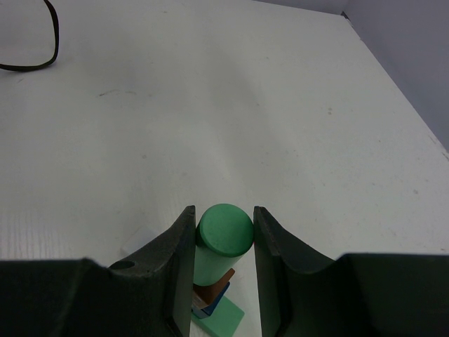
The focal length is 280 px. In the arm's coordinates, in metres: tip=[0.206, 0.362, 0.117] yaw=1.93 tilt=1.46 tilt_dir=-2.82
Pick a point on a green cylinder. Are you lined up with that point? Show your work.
Green cylinder: at (224, 232)
Spot straight below the gripper: (179, 266)
Gap right in the picture ≈ -0.005 m (measured parallel to the ground, though from here the point appears right of the landing spot)
Gap up in the picture ≈ -0.018 m (measured parallel to the ground, though from here the point appears above the landing spot)
Picture right, in the arm's axes = (cos(yaw), sin(yaw)) = (cos(1.93), sin(1.93)) = (-0.352, 0.936)
Picture up, in the arm's axes = (-sin(yaw), cos(yaw)) = (-0.936, -0.352)
Move = gap right × picture right + gap up × picture up = -0.005 × (-0.352, 0.936) + (-0.018) × (-0.936, -0.352) = (0.019, 0.002) m
Target = tip + move = (0.206, 0.362) + (0.019, 0.002) = (0.225, 0.364) m
Length of the move = √(0.019² + 0.002²) = 0.019 m
Lined up (within 0.02 m)? 0.019 < 0.02, so yes
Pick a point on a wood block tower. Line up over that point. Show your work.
Wood block tower: at (213, 302)
Spot straight below the gripper: (179, 266)
Gap right in the picture ≈ 0.019 m
Gap up in the picture ≈ -0.036 m
Picture right, in the arm's axes = (cos(yaw), sin(yaw)) = (cos(1.93), sin(1.93)) = (-0.352, 0.936)
Picture up, in the arm's axes = (-sin(yaw), cos(yaw)) = (-0.936, -0.352)
Move = gap right × picture right + gap up × picture up = 0.019 × (-0.352, 0.936) + (-0.036) × (-0.936, -0.352) = (0.027, 0.030) m
Target = tip + move = (0.206, 0.362) + (0.027, 0.030) = (0.233, 0.392) m
Length of the move = √(0.027² + 0.030²) = 0.040 m
Already lined up (within 0.02 m)? 0.040 ≥ 0.02, so no
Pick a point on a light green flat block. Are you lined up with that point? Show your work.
Light green flat block: at (224, 320)
Spot straight below the gripper: (179, 266)
Gap right in the picture ≈ 0.041 m
Gap up in the picture ≈ -0.043 m
Picture right, in the arm's axes = (cos(yaw), sin(yaw)) = (cos(1.93), sin(1.93)) = (-0.352, 0.936)
Picture up, in the arm's axes = (-sin(yaw), cos(yaw)) = (-0.936, -0.352)
Move = gap right × picture right + gap up × picture up = 0.041 × (-0.352, 0.936) + (-0.043) × (-0.936, -0.352) = (0.026, 0.054) m
Target = tip + move = (0.206, 0.362) + (0.026, 0.054) = (0.232, 0.416) m
Length of the move = √(0.026² + 0.054²) = 0.060 m
Lined up (within 0.02 m)? 0.060 ≥ 0.02, so no
